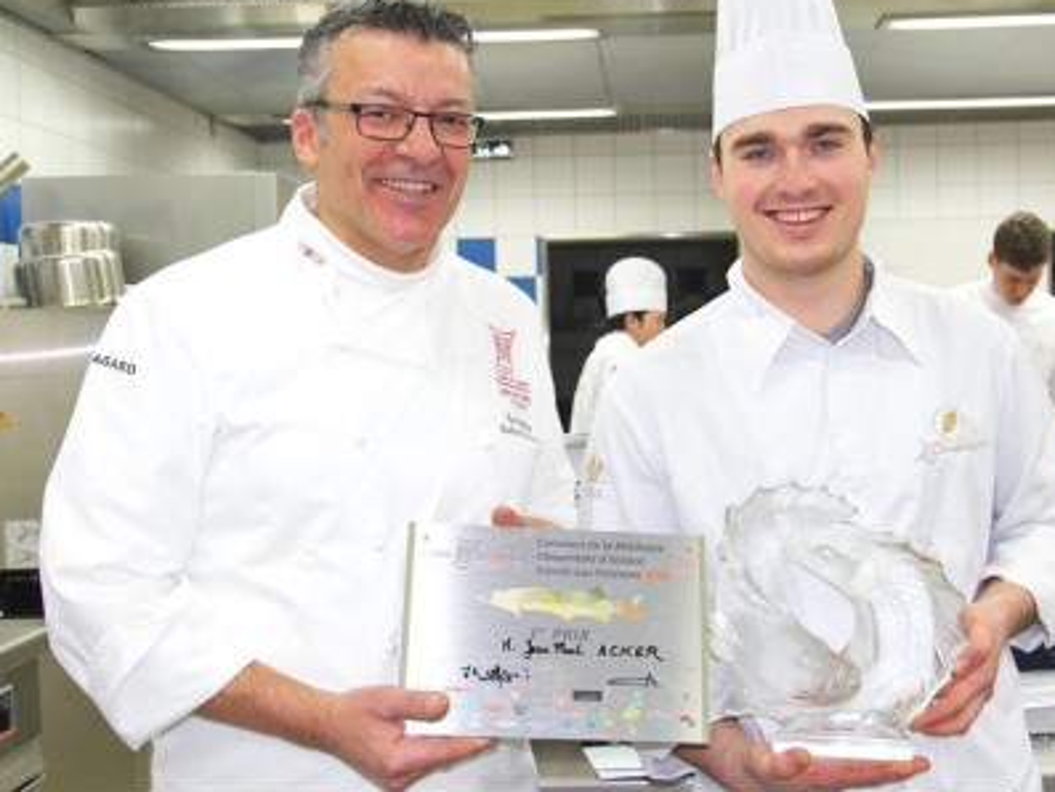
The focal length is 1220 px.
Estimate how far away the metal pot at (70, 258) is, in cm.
365.4
